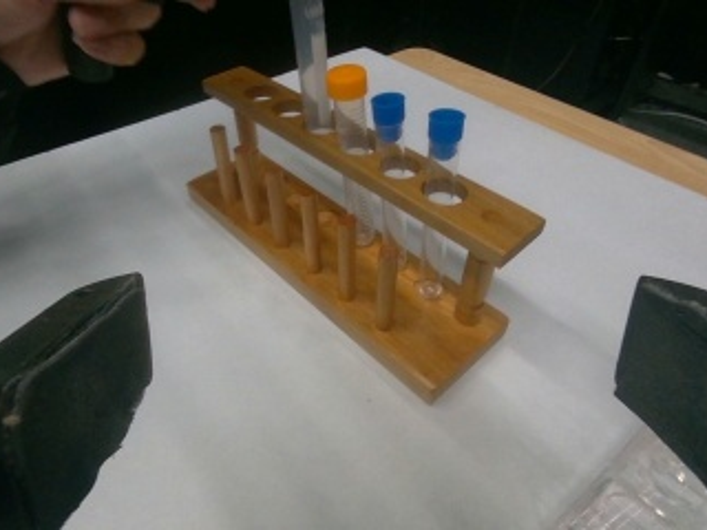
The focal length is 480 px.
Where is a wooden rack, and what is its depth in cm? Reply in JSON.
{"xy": [425, 336], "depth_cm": 25.9}
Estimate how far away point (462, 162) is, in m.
0.406
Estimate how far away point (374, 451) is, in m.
0.229
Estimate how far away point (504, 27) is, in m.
1.422
